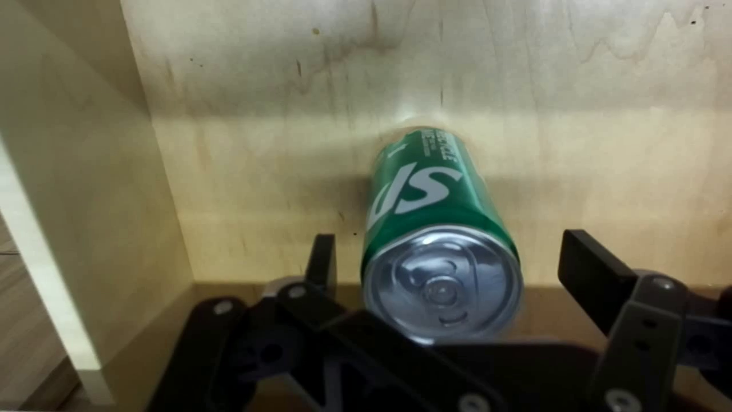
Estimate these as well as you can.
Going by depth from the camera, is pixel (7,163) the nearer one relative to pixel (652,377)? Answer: no
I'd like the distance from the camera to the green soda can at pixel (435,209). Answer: 14.4 cm
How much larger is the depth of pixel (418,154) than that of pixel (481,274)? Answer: 4.3 cm
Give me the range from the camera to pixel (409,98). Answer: 21.7 cm
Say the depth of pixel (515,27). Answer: 19.9 cm
